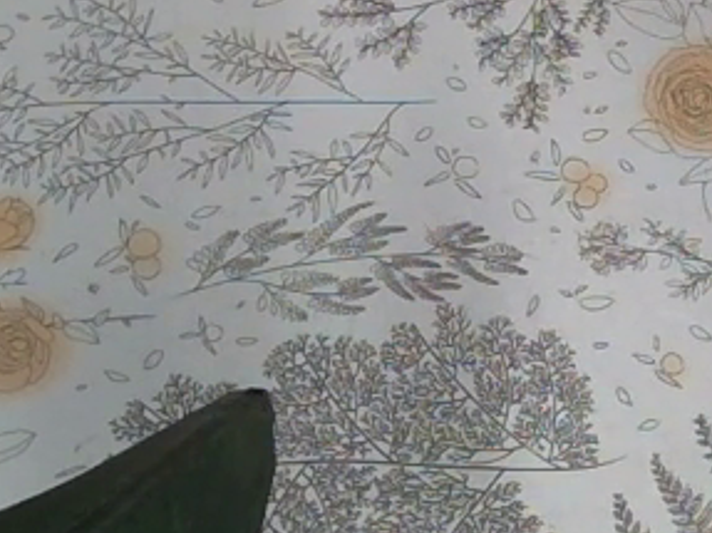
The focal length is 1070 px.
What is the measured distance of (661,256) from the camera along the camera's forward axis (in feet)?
1.131

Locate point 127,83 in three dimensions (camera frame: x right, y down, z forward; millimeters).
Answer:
(-72, -60, 372)

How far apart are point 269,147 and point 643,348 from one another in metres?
0.140

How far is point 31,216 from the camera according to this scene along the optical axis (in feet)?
1.204

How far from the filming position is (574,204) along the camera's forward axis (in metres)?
0.351

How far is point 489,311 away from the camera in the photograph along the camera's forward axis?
0.347 metres

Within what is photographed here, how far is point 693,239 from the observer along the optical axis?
1.131 feet

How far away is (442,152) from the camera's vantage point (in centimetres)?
35.8

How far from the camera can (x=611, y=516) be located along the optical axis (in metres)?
0.331

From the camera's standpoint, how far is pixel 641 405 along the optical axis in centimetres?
33.7

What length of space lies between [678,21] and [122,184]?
19.4 centimetres

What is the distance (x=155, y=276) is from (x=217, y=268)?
0.77 inches

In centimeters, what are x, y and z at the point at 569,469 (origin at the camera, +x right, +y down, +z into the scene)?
(6.9, 6.5, 33.5)

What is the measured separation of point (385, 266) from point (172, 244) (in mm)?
69

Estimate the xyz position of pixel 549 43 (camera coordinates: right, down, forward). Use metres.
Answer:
(0.067, -0.077, 0.362)

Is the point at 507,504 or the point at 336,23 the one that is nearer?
the point at 507,504

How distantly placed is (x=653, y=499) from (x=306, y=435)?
0.369 ft

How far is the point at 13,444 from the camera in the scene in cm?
35.4

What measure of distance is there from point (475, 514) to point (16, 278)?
0.536ft
